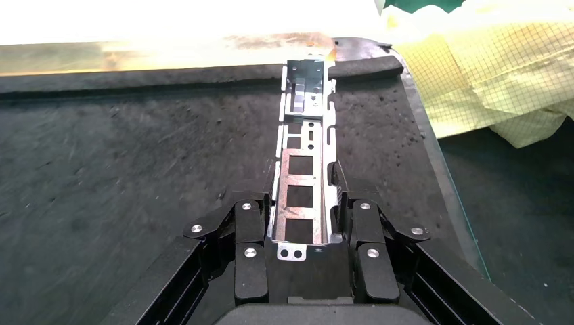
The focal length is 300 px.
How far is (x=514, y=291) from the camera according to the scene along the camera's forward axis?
0.934 ft

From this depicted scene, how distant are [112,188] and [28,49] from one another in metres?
0.193

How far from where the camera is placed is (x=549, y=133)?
1.093 ft

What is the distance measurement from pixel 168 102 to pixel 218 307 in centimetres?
17.9

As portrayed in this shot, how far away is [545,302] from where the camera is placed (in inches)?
11.05

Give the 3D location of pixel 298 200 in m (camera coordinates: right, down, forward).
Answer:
(0.005, 0.018, 0.151)

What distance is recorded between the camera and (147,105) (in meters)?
0.264

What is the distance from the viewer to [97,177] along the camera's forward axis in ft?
0.749

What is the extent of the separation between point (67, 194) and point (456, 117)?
1.312 ft

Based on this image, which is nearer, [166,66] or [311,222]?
[311,222]

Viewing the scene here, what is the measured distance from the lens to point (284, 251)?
0.133 meters

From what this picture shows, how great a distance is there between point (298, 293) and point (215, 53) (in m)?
0.236

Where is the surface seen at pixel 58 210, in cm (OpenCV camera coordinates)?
(-16.9, 3.3, 21.4)

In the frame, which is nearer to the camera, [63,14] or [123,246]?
[123,246]

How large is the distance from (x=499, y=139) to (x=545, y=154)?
0.056m

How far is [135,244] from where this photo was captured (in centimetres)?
20.5

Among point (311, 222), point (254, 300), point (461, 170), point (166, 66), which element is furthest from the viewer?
point (461, 170)

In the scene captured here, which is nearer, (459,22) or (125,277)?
(125,277)

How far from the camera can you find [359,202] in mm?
119

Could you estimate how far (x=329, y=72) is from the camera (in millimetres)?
281

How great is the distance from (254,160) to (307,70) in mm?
89

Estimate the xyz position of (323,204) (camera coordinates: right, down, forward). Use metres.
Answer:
(0.017, 0.019, 0.144)

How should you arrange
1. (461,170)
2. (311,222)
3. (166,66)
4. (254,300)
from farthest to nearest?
(461,170) → (166,66) → (311,222) → (254,300)
